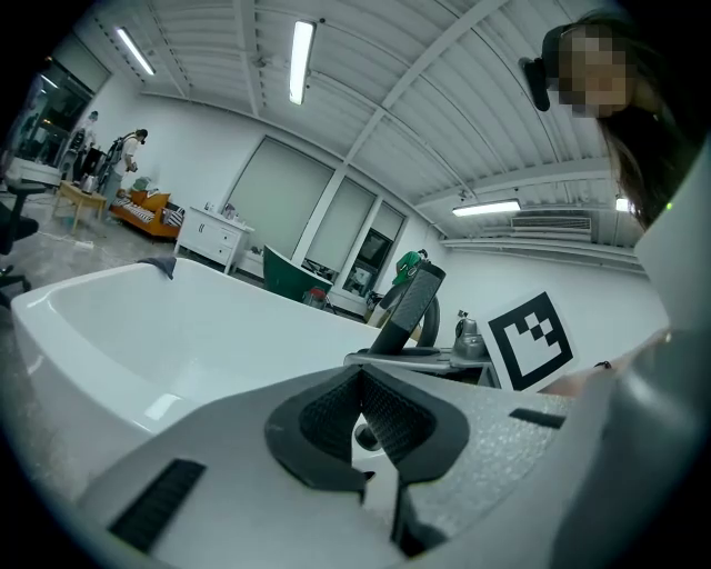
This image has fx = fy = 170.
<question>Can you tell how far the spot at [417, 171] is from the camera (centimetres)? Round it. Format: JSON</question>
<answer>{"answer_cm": 249}</answer>
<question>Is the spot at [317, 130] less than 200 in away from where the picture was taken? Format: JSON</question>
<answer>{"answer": true}</answer>
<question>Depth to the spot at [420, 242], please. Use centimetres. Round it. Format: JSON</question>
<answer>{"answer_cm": 378}</answer>
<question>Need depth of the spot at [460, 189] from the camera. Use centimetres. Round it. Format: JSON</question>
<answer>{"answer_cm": 223}</answer>
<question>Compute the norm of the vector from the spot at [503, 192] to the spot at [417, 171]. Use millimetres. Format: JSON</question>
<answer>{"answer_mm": 1442}</answer>
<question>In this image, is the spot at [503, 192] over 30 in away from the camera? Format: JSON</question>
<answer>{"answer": true}</answer>
